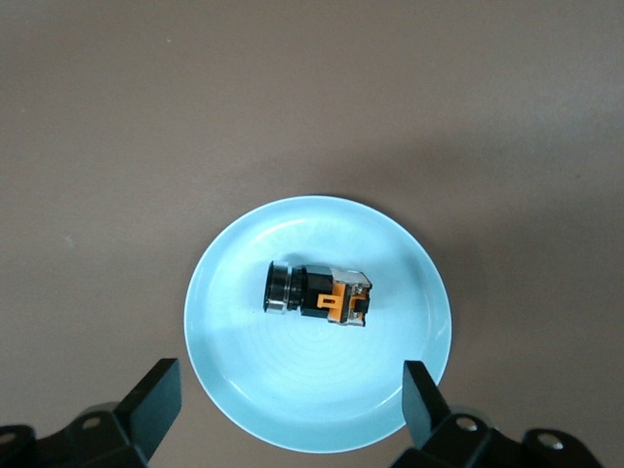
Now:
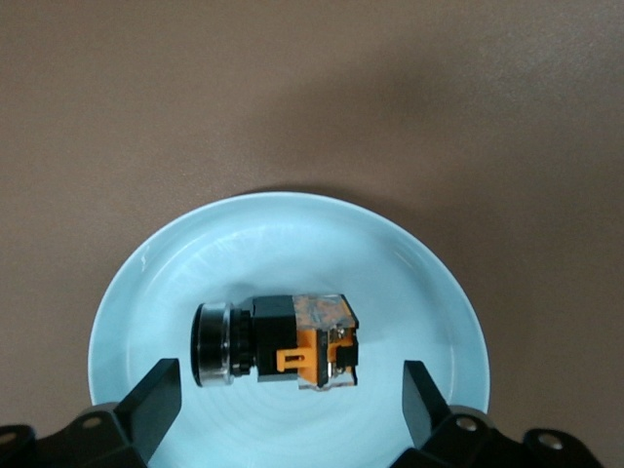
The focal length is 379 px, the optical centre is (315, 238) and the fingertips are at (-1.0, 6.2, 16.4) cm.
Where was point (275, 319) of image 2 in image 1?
[319, 275]
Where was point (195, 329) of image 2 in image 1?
[270, 274]
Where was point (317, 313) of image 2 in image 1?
[346, 276]
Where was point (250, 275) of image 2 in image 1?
[302, 250]
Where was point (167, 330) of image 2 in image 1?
[238, 279]
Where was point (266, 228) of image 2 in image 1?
[319, 220]
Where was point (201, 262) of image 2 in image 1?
[271, 237]
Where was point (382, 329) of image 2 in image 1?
[384, 299]
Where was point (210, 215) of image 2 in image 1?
[284, 206]
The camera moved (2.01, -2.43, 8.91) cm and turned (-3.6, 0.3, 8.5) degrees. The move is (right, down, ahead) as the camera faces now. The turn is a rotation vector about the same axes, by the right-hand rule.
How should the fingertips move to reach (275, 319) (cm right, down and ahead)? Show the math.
Match in image 1: (319, 275)
Lens distortion: small
Without the rotation = (319, 275) rotated by (3.6, -0.3, -8.5) degrees = (321, 250)
Shift in y = 250 - 319 = -69 px
Pixels from centre = 250 - 238 = 12 px
Depth = (focal length * move down - pixels from centre * move ahead) / shift = (379 * (-2.43) - 12 * 8.91) / (-69) = (-920.97 - 106.92) / (-69) = -1027.89 / (-69) = 14.9 cm
Right of the camera = (x - centre x) * depth / focal length = (275 - 315) * 14.9 / 379 = -1.6 cm
Down from the camera = (y - centre y) * depth / focal length = (319 - 238) * 14.9 / 379 = 3.2 cm
From the fingertips = (right, down, depth) - fingertips = (-1.6, 3.2, 14.9) - (-1.0, 6.2, 16.4) = (-0.6, -3.0, -1.5) cm
Between the fingers? no
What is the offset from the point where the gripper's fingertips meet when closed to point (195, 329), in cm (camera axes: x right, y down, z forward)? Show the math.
Match in image 1: (270, 274)
Lens distortion: small
Without the rotation = (270, 274) rotated by (3.6, -0.3, -8.5) degrees = (272, 257)
Shift in x = 272 - 195 = 77 px
Pixels from centre = 272 - 315 = -43 px
Depth = (focal length * move right - pixels from centre * move ahead) / shift = (379 * 2.01 - (-43) * 8.91) / 77 = (761.79 - (-383.13)) / 77 = 1144.92 / 77 = 14.9 cm
Right of the camera = (x - centre x) * depth / focal length = (195 - 315) * 14.9 / 379 = -4.7 cm
Down from the camera = (y - centre y) * depth / focal length = (329 - 238) * 14.9 / 379 = 3.6 cm
From the fingertips = (right, down, depth) - fingertips = (-4.7, 3.6, 14.9) - (-1.0, 6.2, 16.4) = (-3.7, -2.6, -1.5) cm
Between the fingers? no
